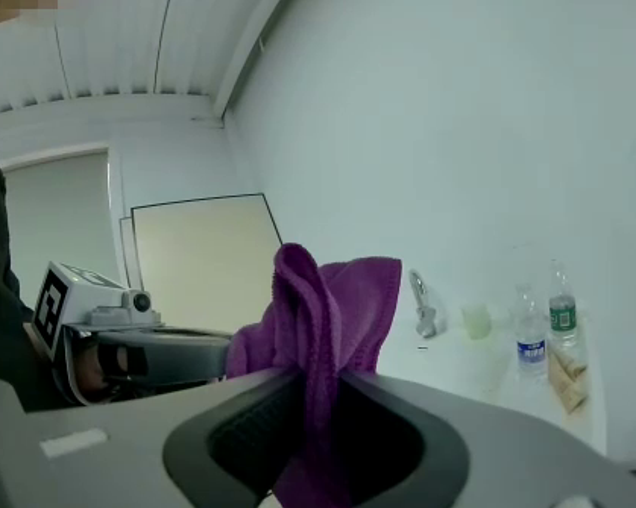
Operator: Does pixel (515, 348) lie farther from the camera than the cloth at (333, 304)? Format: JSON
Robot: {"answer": true}
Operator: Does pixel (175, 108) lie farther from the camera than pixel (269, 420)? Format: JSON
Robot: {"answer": true}
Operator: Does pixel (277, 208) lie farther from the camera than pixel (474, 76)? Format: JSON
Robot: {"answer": true}
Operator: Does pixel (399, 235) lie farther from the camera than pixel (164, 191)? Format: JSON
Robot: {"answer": false}
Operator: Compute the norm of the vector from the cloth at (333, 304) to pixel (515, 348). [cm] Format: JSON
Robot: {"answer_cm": 69.2}
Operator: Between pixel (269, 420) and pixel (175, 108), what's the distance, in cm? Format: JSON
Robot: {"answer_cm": 239.2}
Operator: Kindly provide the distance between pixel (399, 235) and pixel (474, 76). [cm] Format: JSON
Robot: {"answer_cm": 60.0}
